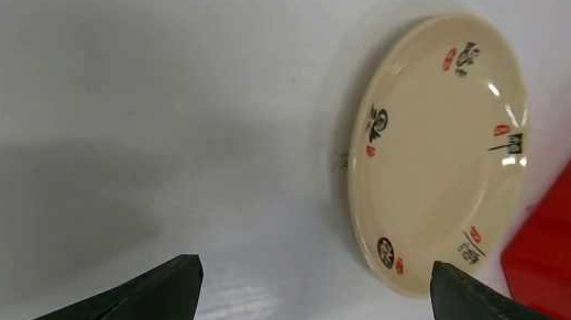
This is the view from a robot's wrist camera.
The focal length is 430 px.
**Question:** depth of the beige plate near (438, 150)
**Answer:** 9.4 inches.

**Question:** How far is the red plastic bin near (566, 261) in front of your fingers, counting only the direction they point?
**Answer:** 3.0 inches.

**Question:** How far do I need to slide sideways to line up with the beige plate?
**Answer:** Right 2.6 inches.

**Question:** I need to center on the red plastic bin. Shift left or right?
**Answer:** Right.

